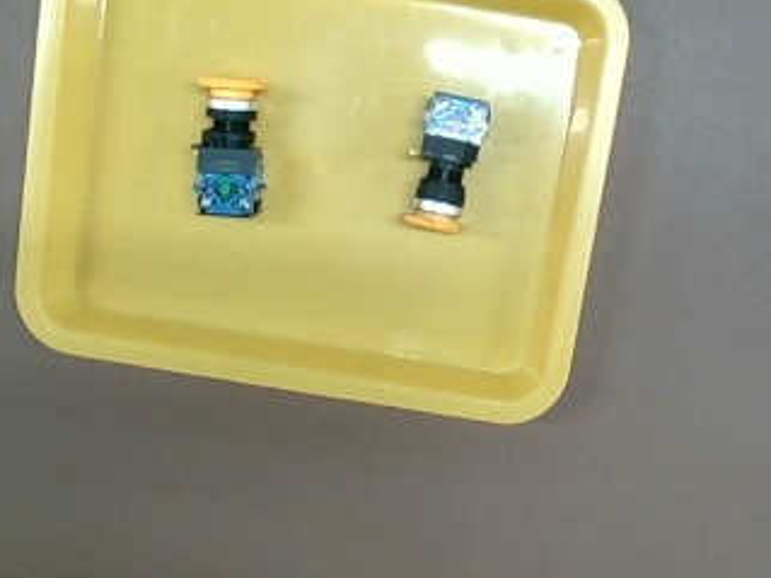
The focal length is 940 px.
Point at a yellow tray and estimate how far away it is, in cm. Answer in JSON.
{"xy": [320, 296], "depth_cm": 57.8}
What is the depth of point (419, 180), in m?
0.565
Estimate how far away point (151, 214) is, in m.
0.571
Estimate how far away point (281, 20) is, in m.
0.552
